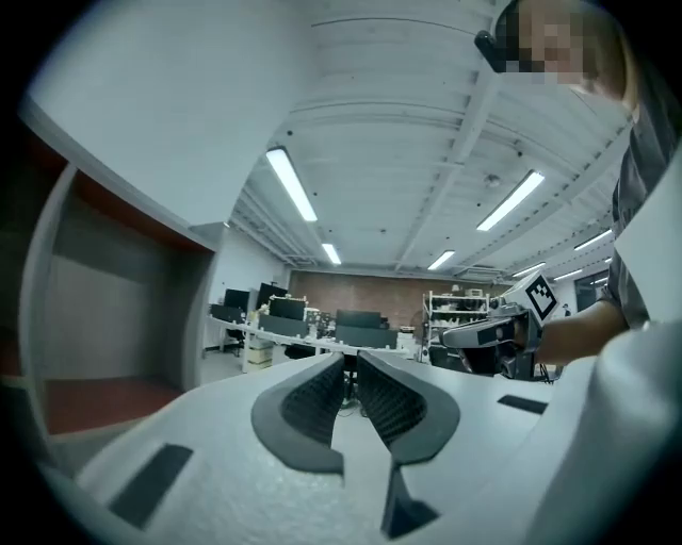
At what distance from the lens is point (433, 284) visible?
4741 millimetres

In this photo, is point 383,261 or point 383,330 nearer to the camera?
point 383,330

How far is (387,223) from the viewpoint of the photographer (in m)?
3.005

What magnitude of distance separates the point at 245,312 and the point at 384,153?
325.7 cm

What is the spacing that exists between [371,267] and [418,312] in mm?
2033

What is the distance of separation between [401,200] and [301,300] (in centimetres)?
222.3

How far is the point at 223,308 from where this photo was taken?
260.3cm

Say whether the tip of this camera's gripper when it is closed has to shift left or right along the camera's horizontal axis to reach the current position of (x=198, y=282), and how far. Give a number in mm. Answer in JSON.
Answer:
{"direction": "left", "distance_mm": 270}

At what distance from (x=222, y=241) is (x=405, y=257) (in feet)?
13.749

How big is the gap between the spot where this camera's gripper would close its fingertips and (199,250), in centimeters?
31.0

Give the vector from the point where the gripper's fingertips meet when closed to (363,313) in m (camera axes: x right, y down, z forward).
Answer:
(0.265, 0.543, 2.178)

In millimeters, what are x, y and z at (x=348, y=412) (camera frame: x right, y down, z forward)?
(49, 1767, 1654)

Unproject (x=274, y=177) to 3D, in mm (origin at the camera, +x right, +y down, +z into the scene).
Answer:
(-1027, -1391, 2038)

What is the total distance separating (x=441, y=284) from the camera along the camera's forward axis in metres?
4.704

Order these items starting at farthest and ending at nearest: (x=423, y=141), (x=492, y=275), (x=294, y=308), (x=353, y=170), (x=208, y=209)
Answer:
(x=492, y=275)
(x=294, y=308)
(x=353, y=170)
(x=423, y=141)
(x=208, y=209)

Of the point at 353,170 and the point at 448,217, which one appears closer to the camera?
the point at 353,170

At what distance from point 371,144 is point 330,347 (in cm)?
251.2

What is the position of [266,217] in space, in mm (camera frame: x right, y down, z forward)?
(-1535, -1082, 2901)

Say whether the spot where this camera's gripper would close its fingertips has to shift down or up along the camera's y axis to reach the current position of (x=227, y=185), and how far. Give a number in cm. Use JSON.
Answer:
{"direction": "up", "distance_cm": 30.6}

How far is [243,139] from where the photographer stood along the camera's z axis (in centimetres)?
38.0

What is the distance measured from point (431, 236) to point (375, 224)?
132.7 cm

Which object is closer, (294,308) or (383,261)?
(294,308)

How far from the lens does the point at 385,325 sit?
13.296 feet

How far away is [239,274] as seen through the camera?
3.677 metres

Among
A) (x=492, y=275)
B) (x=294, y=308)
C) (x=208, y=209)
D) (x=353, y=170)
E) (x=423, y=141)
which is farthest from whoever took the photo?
(x=492, y=275)

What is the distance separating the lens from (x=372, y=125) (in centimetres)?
125.6

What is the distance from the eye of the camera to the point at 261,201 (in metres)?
2.447
